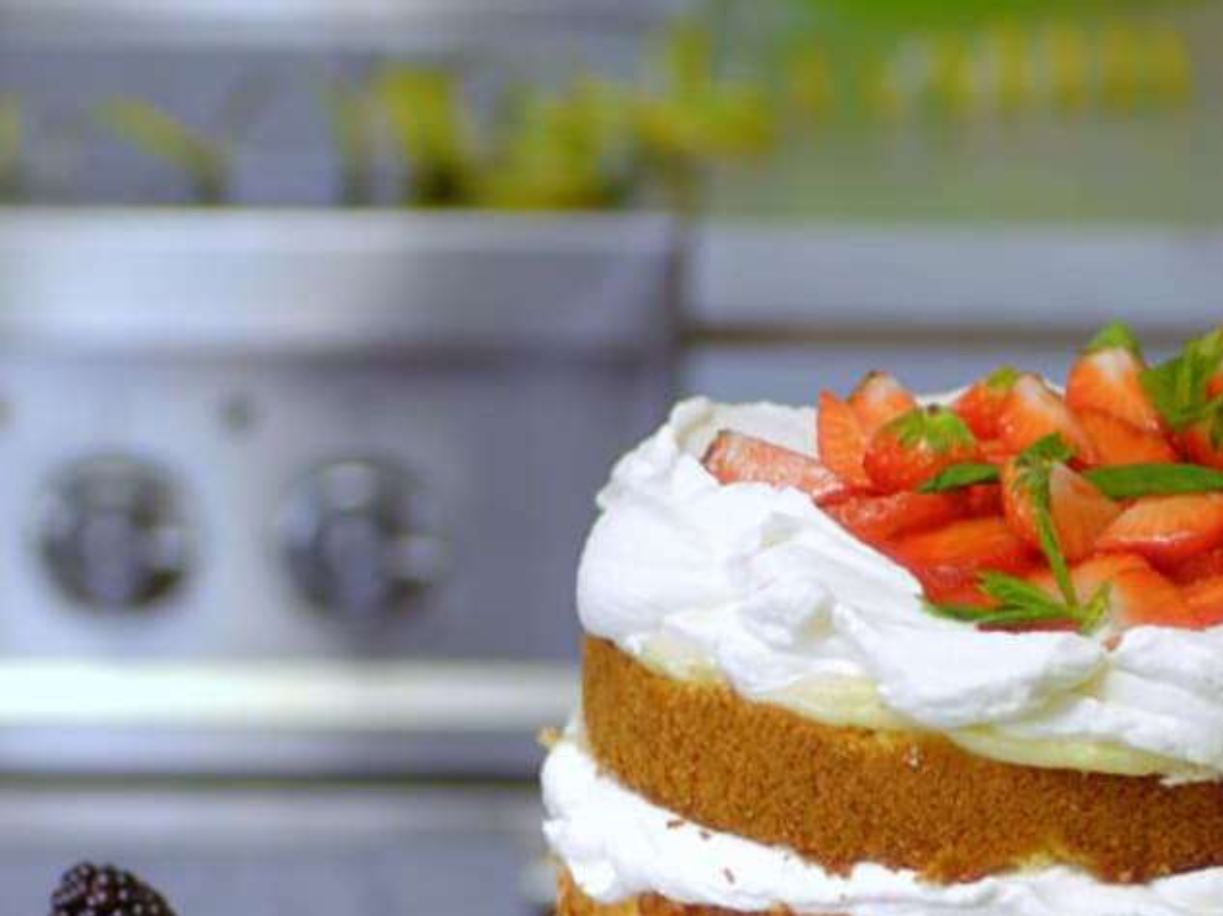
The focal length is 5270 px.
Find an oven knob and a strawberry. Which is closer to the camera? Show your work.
Oven knob: at (362, 540), depth ≈ 164.7 cm
Strawberry: at (907, 511), depth ≈ 103.7 cm
Compare the depths: 103.7 < 164.7
Closer to the camera: strawberry
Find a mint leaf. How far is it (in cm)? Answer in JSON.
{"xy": [1156, 478], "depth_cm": 103.1}
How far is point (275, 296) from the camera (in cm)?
162.7
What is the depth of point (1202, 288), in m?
1.645
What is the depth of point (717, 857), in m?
1.036
